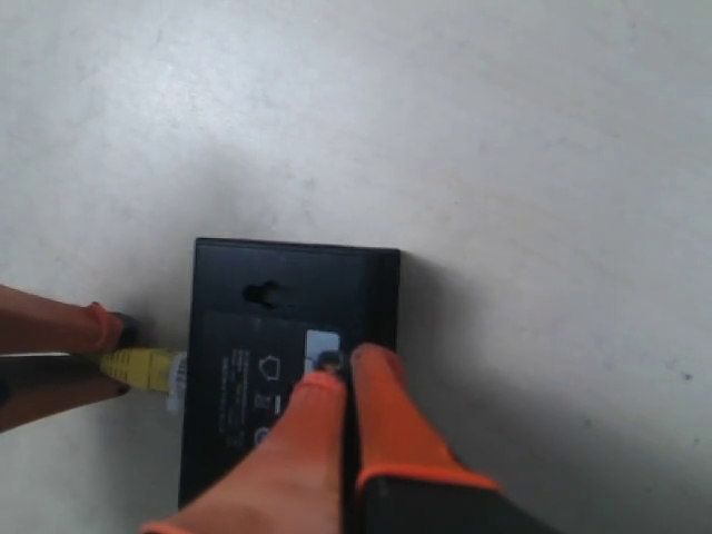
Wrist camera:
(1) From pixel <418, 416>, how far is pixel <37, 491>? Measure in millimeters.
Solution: 187 millimetres
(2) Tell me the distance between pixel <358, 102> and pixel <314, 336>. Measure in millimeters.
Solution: 69 millimetres
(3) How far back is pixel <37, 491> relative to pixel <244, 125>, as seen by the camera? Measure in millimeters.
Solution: 35 millimetres
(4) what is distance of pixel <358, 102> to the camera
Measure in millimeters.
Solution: 156 millimetres
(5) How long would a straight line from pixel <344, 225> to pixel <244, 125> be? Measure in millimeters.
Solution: 48 millimetres
